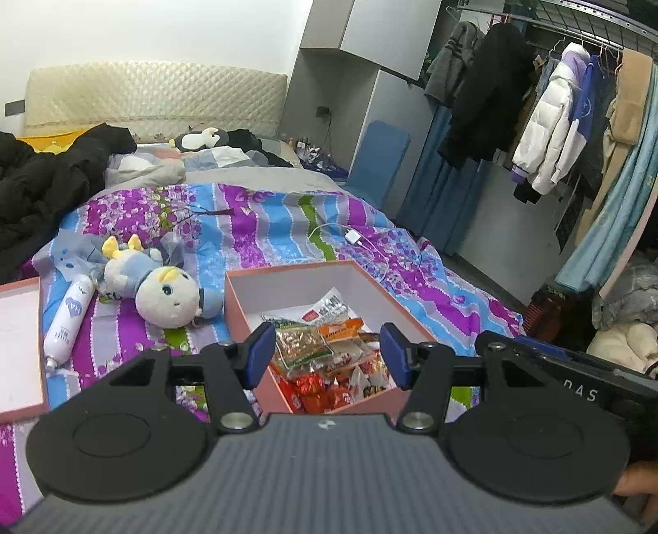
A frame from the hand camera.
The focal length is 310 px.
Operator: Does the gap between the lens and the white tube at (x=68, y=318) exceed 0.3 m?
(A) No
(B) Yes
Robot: B
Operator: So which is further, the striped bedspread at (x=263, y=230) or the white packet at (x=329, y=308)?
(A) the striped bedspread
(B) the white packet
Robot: A
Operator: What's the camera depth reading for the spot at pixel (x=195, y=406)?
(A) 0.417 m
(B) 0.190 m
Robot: A
